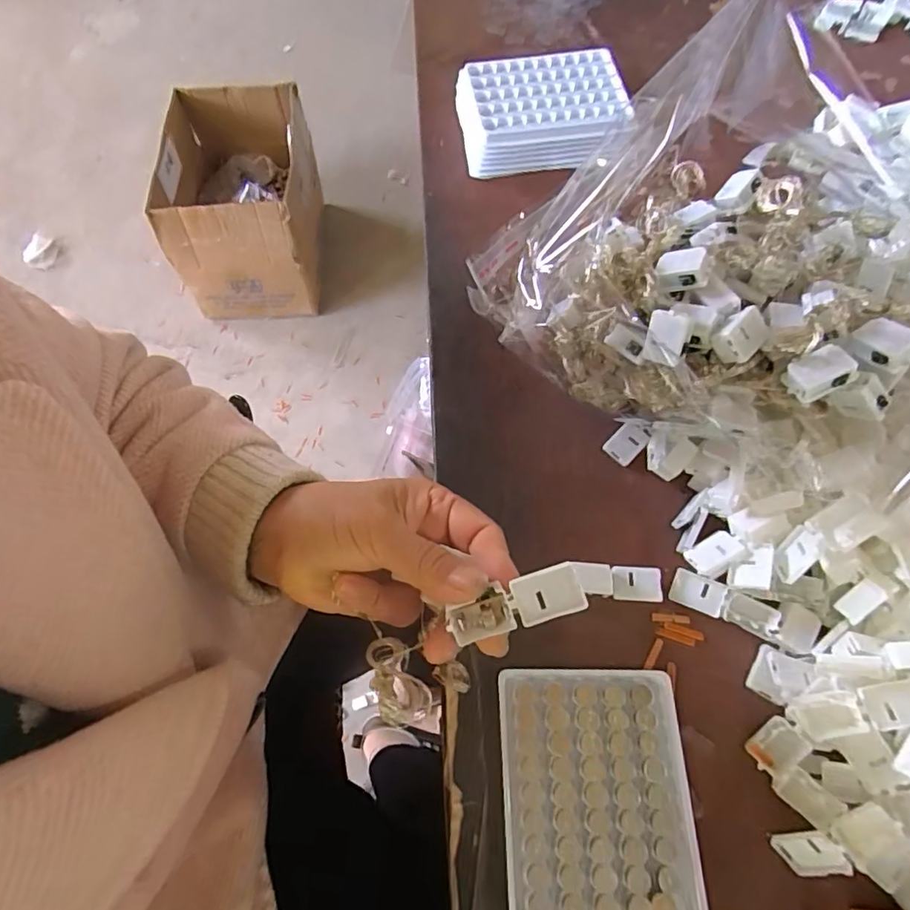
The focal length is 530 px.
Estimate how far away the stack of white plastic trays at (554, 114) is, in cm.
43.9
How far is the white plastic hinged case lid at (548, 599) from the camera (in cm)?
21.6
